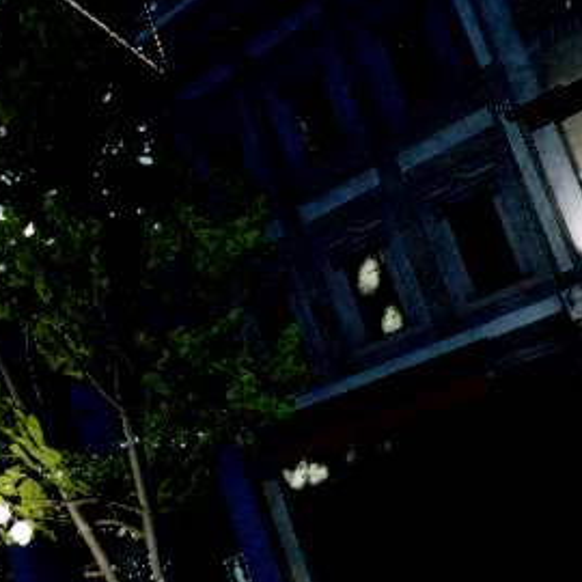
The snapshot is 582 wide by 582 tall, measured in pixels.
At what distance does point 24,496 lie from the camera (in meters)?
7.87

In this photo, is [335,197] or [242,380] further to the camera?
[335,197]

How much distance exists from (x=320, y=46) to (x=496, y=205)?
152 inches

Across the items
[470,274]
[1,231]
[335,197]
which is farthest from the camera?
[335,197]

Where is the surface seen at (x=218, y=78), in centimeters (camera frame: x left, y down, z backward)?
(130, -339, -1256)

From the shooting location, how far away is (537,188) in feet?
33.1

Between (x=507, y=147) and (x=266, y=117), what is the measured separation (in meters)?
3.84

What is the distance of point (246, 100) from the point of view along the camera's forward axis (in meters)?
12.2

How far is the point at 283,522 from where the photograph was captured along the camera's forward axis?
35.0 ft

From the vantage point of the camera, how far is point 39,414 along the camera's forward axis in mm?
8403

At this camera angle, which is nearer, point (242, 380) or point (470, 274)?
point (242, 380)

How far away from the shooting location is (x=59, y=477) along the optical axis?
692 cm

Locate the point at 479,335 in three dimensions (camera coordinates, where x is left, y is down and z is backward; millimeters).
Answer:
(-2506, 691, -9823)

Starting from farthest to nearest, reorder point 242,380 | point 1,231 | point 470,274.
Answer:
point 470,274 > point 1,231 > point 242,380

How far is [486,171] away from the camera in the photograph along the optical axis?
34.2 feet

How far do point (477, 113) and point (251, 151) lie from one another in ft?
11.9

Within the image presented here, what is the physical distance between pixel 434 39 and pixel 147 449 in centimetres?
725

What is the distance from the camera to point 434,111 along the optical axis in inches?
440

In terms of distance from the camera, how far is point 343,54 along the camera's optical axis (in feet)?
38.4

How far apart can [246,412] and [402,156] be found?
5.38 metres

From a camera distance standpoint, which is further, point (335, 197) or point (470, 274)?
point (335, 197)

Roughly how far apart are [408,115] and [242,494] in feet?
20.4

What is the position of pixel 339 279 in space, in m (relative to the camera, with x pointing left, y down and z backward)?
(-0.69, -0.09, -11.04)
